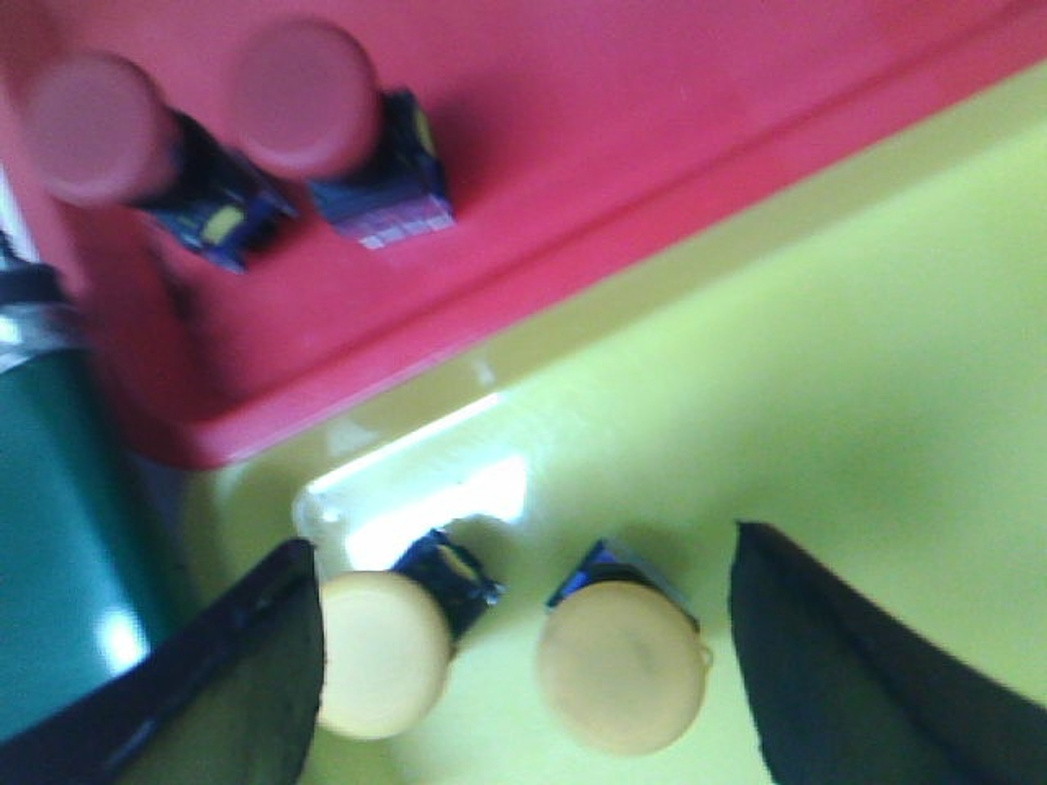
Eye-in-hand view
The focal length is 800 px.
To grasp the yellow button located at (624, 661), the gripper must open about four centimetres.
Comparing the yellow tray located at (823, 368) with the yellow button located at (624, 661), the object at greater depth is the yellow tray.
The camera's distance to the red tray located at (606, 126) comes out to twenty-six centimetres.
The segment joining the yellow button located at (624, 661) and the yellow tray located at (823, 368) has a length of twelve centimetres.
